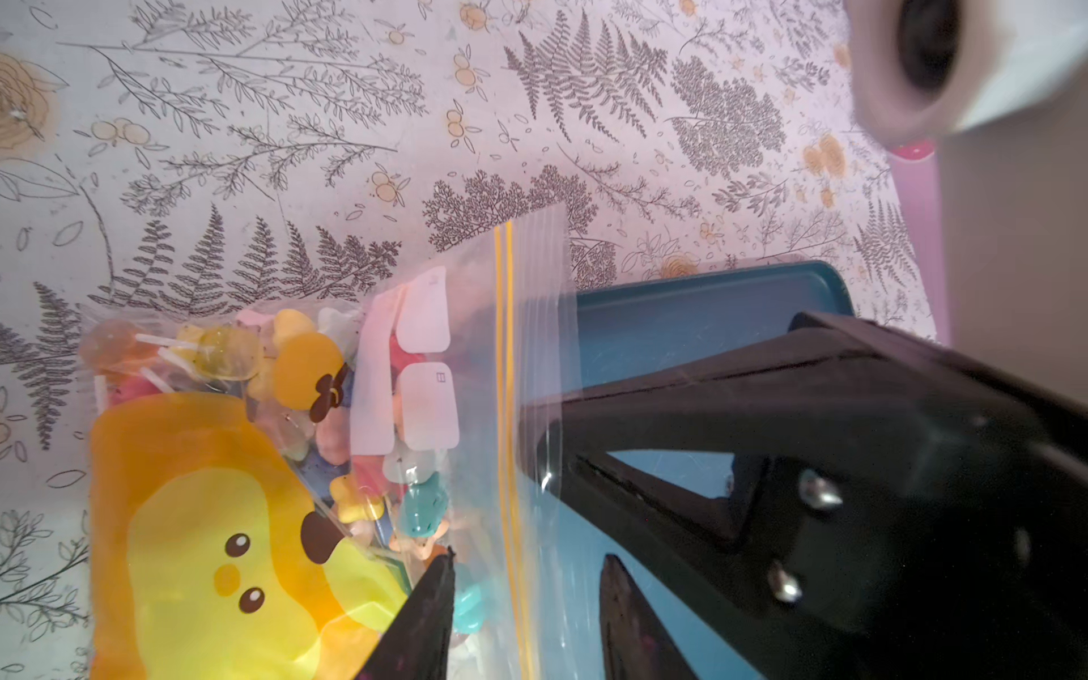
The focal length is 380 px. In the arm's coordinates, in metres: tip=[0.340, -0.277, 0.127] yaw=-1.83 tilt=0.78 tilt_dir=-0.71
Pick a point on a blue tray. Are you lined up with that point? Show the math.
Blue tray: pixel (647, 327)
Where the gripper would land if lowered vertically: (445, 505)
Error right in the image ≈ 0.131 m
Error up in the image ≈ 0.100 m
Image right, in the arm's axes = (cos(yaw), sin(yaw)) = (cos(-1.83), sin(-1.83)) = (-0.256, -0.967)
Image up, in the arm's axes = (-sin(yaw), cos(yaw)) = (0.967, -0.256)
Move = error right × image right + error up × image up = 0.131 × (-0.256, -0.967) + 0.100 × (0.967, -0.256) = (0.063, -0.152) m
Goal = tip + move = (0.340, -0.277) + (0.063, -0.152) = (0.403, -0.429) m
Length of the move = √(0.063² + (-0.152)²) = 0.165 m
Lined up (within 0.02 m)? 0.165 ≥ 0.02, so no
